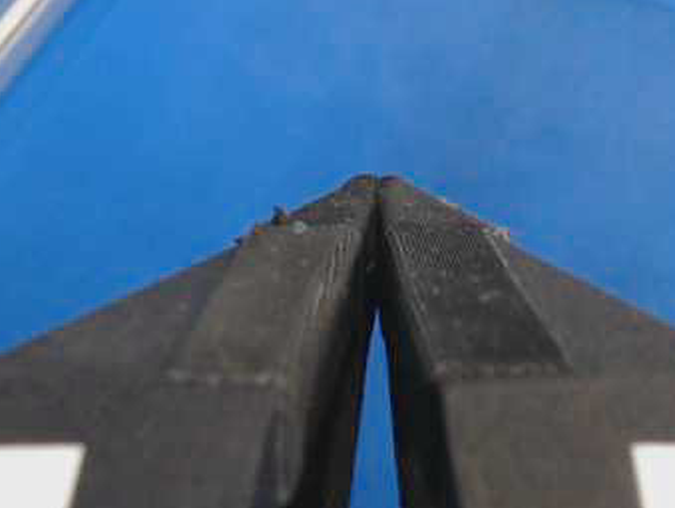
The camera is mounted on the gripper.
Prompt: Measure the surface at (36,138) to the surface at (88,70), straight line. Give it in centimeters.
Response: 2.1 centimeters

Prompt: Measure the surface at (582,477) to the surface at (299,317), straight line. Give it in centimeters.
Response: 2.9 centimeters

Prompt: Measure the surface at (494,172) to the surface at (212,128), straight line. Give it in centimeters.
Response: 6.2 centimeters

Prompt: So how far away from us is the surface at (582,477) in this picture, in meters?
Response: 0.069 meters

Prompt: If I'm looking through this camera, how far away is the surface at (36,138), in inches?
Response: 10.7 inches

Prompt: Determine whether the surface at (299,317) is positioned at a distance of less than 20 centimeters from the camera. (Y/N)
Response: Y

